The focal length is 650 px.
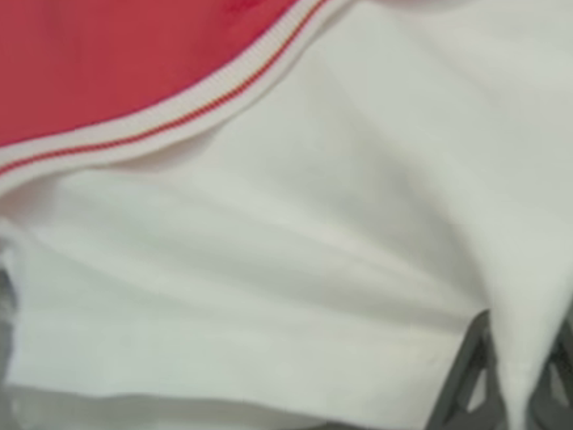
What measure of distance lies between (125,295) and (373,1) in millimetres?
80

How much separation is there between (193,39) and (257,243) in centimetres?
6.6

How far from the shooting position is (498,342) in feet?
0.281

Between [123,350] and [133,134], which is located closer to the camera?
[123,350]

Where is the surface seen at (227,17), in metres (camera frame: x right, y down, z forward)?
(-0.013, -0.047, 0.172)

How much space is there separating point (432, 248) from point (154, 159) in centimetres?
6.3

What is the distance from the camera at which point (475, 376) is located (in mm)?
85

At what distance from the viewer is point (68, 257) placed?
140 millimetres

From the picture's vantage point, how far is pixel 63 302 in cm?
13.4

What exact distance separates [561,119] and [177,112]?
8.0cm

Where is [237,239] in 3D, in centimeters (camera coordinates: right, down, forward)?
(-0.9, 0.5, 12.8)

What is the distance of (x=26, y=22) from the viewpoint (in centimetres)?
19.7

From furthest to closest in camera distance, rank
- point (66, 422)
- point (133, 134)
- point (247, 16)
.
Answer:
point (247, 16), point (133, 134), point (66, 422)

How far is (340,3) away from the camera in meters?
0.148

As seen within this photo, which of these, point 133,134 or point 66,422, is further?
point 133,134

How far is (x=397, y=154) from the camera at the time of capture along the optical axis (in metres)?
0.119

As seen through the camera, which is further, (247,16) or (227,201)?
(247,16)

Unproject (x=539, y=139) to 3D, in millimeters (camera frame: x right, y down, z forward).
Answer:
(46, -15, 116)

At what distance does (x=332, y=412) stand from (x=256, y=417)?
0.014m

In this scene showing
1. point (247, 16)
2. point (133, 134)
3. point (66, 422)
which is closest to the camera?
point (66, 422)

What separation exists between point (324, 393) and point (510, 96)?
0.068 m

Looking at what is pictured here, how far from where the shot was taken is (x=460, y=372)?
85mm

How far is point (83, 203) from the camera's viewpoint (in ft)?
0.470
